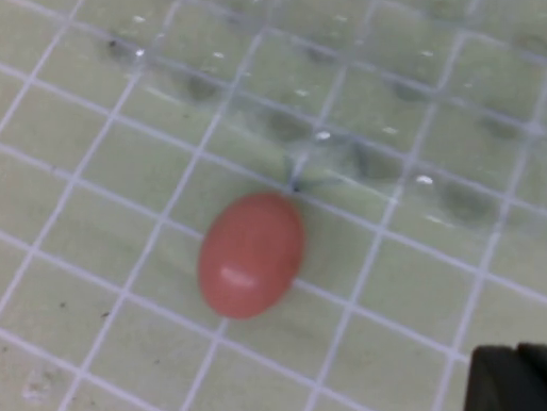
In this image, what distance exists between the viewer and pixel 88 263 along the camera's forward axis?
0.298m

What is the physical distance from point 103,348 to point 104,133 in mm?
105

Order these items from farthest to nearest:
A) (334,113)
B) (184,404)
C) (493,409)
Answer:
1. (334,113)
2. (184,404)
3. (493,409)

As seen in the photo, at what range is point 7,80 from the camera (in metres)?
0.329

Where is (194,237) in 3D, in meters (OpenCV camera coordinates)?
(-0.037, 0.015, 0.302)

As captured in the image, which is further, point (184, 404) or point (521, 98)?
point (521, 98)

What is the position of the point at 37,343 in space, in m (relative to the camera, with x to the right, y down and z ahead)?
(-0.105, 0.062, 0.287)

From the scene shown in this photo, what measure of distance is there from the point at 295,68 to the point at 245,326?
13.6 cm

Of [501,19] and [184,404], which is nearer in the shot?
[184,404]

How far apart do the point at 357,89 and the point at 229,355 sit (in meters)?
0.148

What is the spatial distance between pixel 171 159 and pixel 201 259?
0.224 feet

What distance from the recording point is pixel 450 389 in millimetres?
282

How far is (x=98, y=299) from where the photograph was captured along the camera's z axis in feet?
0.960

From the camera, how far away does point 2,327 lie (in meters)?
0.289

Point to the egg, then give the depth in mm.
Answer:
(250, 255), 260 mm

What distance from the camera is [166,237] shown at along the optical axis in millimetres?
302

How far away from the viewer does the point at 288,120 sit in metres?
0.325

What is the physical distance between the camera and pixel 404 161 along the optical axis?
1.046ft
